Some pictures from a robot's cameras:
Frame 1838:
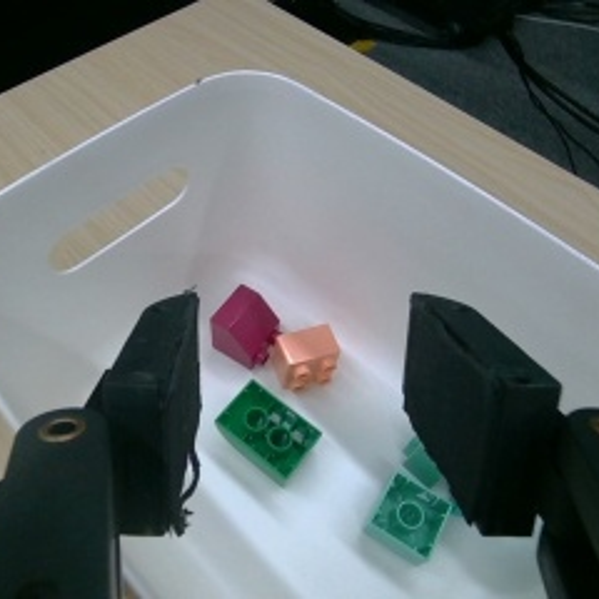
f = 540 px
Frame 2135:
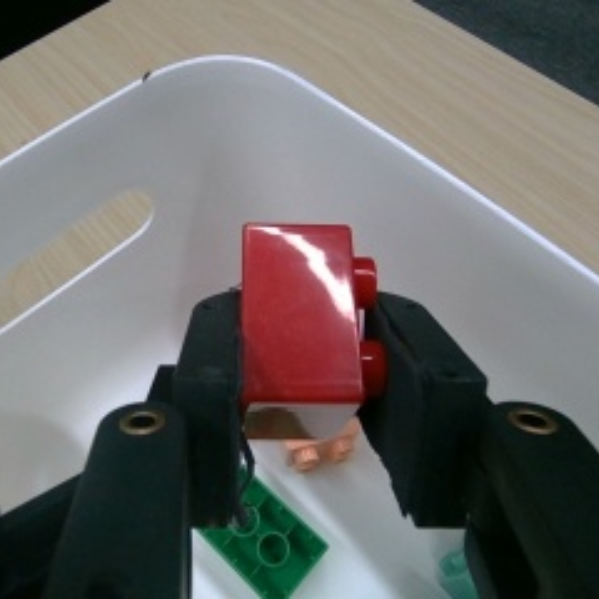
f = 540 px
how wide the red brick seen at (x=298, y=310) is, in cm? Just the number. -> 2.1
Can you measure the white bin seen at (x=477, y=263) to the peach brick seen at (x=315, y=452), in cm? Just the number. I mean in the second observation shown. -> 12.3
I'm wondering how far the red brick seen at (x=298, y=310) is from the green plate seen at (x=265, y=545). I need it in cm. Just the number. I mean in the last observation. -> 15.5
